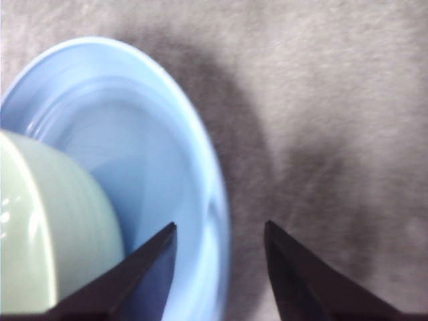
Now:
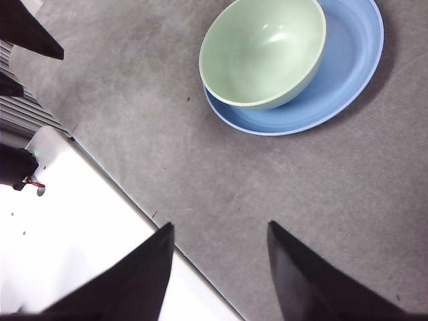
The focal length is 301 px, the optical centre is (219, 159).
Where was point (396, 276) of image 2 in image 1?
out of view
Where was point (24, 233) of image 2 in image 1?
out of view
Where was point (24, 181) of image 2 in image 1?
out of view
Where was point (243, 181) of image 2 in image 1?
out of view
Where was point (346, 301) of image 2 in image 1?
on the gripper
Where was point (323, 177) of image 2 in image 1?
out of view
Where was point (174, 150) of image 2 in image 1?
out of view
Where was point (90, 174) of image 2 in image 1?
out of view
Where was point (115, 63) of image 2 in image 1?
out of view
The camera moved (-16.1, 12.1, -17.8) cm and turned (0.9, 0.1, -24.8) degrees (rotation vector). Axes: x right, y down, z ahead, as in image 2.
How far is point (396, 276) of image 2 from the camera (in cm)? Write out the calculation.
Same point in image 1: out of view, so can't triangulate
Depth by eye ≈ 25.5 cm
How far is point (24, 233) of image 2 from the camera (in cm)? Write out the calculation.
Same point in image 1: out of view, so can't triangulate
Depth by eye ≈ 46.9 cm
